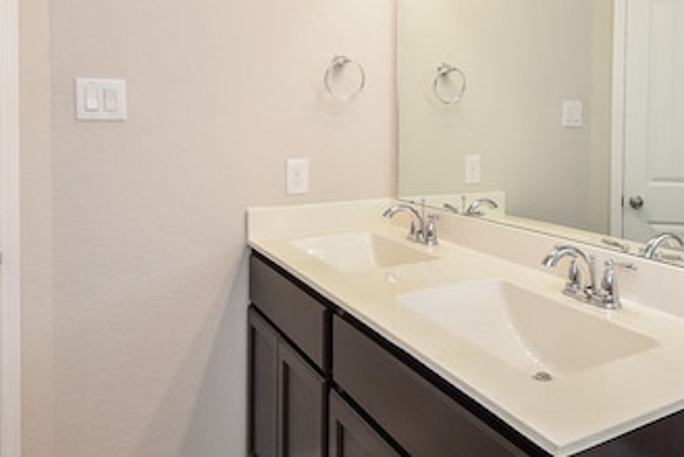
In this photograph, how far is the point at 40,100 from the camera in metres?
1.78

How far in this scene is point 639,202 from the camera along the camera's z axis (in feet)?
3.93

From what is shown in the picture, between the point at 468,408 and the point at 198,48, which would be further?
the point at 198,48

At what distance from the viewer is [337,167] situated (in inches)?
85.1

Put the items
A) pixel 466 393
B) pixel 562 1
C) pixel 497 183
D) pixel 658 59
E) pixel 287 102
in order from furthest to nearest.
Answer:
1. pixel 287 102
2. pixel 497 183
3. pixel 562 1
4. pixel 658 59
5. pixel 466 393

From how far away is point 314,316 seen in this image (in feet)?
5.03

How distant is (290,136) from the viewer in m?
2.07

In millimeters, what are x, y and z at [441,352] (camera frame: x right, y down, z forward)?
(178, 208, 1018)

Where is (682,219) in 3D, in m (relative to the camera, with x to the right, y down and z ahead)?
(0.71, -0.01, 1.10)

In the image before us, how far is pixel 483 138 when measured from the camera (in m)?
1.78

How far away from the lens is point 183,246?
2031 millimetres

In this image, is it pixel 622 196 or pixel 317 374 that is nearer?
pixel 622 196

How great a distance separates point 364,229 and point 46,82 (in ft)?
3.50

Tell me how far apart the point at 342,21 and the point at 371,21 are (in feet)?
0.38

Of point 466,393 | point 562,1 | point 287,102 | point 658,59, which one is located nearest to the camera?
point 466,393

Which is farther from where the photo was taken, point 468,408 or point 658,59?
point 658,59

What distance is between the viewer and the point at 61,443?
6.60 ft

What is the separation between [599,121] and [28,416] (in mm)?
1734

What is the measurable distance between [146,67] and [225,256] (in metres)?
0.65

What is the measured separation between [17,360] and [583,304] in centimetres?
147

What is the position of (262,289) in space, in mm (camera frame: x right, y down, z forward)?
(-224, 179, 1968)

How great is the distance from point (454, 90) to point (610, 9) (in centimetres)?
73

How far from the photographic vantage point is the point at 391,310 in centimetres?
126
